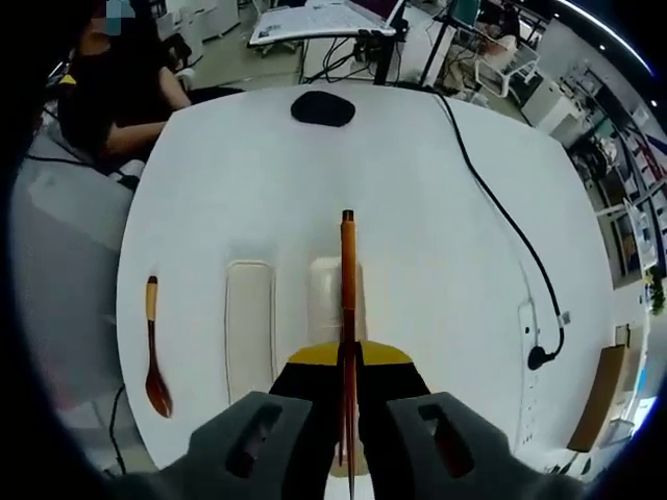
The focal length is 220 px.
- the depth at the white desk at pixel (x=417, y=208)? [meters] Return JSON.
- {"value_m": 0.263}
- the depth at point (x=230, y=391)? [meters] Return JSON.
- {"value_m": 0.169}
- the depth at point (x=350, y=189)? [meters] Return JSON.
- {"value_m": 0.264}
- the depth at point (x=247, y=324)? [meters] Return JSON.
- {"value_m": 0.198}
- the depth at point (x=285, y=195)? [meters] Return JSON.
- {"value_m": 0.253}
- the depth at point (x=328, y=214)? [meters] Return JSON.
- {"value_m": 0.249}
